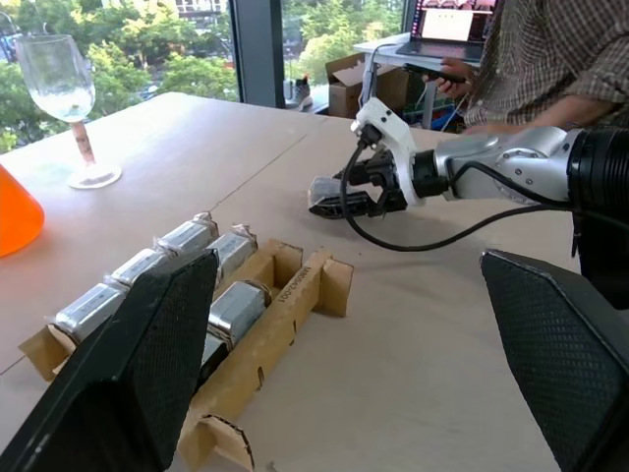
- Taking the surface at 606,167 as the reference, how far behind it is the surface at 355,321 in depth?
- Something like 6.6 centimetres.
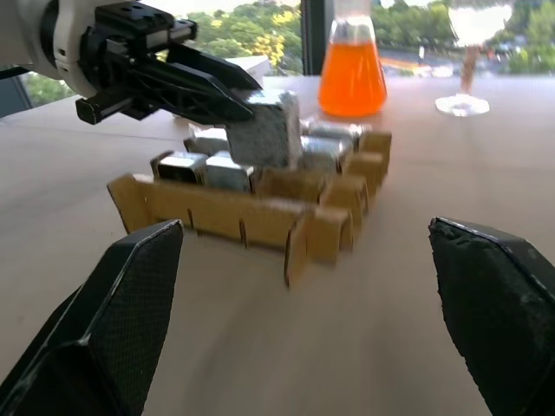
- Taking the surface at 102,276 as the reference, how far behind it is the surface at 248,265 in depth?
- Something like 16.0 centimetres.
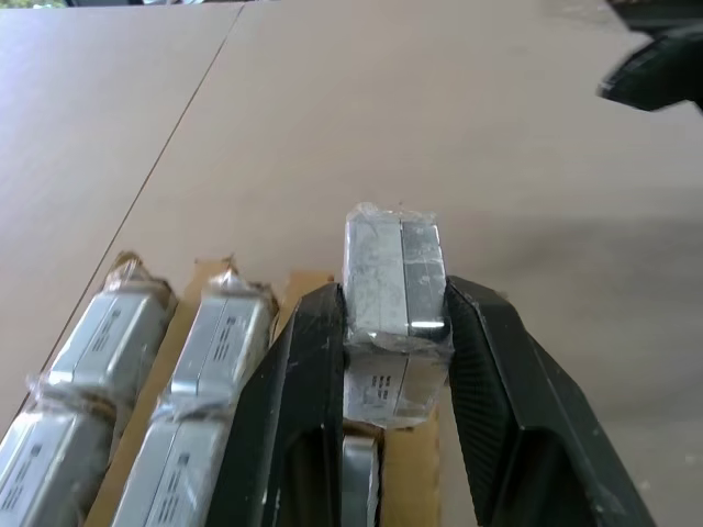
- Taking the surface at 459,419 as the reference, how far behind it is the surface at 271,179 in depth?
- Something like 20.4 centimetres.
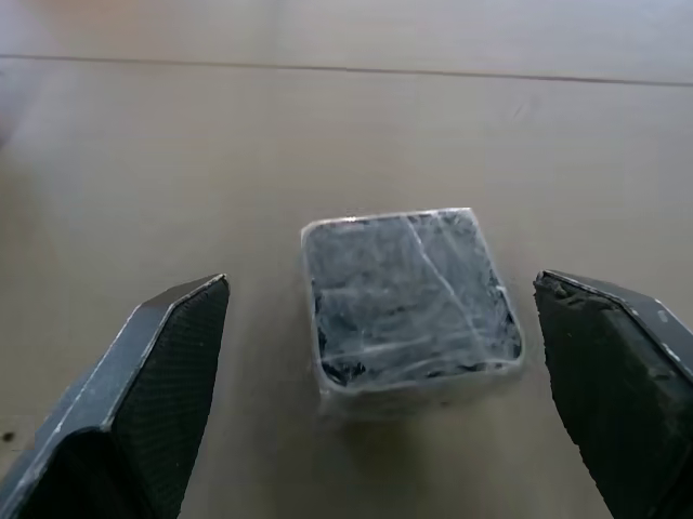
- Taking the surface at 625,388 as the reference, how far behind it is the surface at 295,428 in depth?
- Something like 2.9 centimetres.
